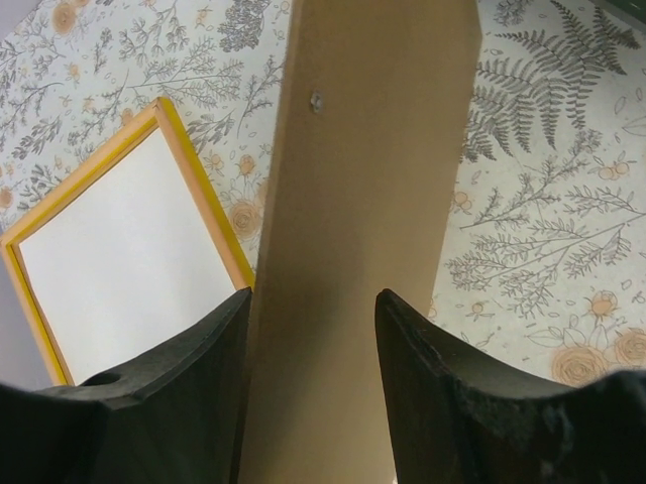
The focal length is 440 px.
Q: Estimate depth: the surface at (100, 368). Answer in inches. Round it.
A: 21 in
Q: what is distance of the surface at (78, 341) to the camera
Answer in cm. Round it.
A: 56 cm
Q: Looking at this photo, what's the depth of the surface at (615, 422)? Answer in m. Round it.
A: 0.03 m
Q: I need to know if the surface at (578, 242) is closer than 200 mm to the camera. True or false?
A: false
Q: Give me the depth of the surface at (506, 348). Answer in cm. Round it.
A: 36 cm
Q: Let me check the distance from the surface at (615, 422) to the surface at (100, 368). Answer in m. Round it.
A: 0.61 m
